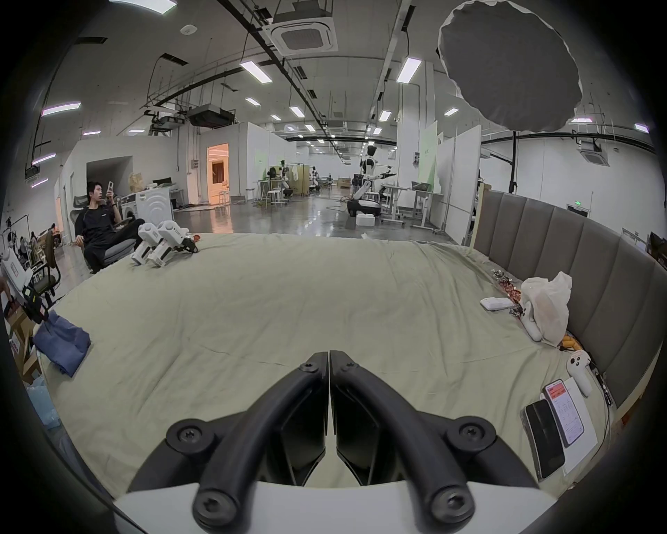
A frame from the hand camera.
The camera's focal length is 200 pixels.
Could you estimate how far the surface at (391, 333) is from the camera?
1.3 feet

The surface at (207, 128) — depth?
16.7 feet

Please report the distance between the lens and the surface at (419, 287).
1.9 feet

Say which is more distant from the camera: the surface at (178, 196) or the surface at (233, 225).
The surface at (178, 196)

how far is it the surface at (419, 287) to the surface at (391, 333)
0.8 feet

